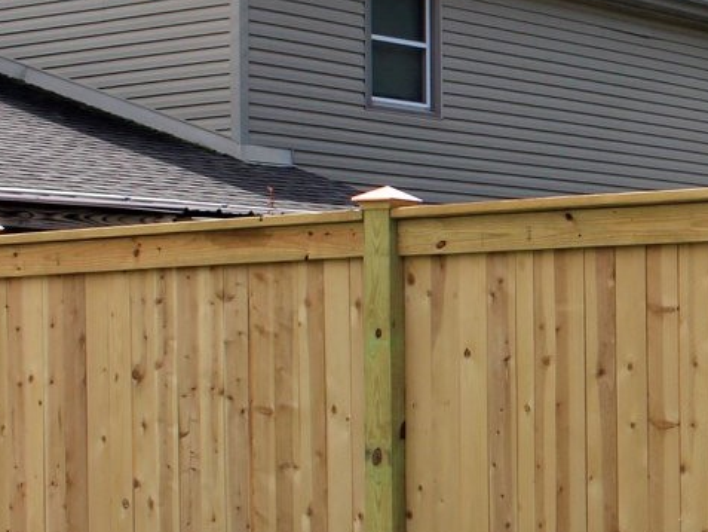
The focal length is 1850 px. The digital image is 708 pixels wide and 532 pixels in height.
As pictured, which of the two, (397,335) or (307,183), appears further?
(307,183)

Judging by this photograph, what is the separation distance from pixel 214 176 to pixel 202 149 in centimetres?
134

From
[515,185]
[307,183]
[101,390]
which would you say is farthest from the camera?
[515,185]

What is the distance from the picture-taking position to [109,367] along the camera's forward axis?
795cm

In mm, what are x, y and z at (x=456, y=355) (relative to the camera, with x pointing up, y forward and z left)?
(-346, 7137, -393)

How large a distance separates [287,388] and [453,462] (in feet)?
2.60

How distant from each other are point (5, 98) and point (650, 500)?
10.1 metres

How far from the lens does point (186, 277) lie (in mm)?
7768

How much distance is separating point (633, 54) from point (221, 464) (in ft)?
42.1

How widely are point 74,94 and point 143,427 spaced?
30.6ft

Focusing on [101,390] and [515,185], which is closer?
[101,390]

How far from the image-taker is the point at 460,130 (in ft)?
57.7

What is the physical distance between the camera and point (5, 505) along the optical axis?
8233 millimetres

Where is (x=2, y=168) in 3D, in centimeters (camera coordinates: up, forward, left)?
(65, 1237, 236)

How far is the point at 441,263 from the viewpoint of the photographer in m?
7.19

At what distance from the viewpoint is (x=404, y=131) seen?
17.0 meters

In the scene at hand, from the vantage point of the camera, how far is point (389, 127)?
16.9 m

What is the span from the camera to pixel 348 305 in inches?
289

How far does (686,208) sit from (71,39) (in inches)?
434

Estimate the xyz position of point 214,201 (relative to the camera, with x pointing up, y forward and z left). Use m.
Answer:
(0.45, 13.00, 0.98)

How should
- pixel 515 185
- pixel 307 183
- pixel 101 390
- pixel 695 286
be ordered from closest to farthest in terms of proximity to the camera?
pixel 695 286 < pixel 101 390 < pixel 307 183 < pixel 515 185

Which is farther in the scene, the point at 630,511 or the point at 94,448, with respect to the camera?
the point at 94,448

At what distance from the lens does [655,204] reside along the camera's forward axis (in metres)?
6.69
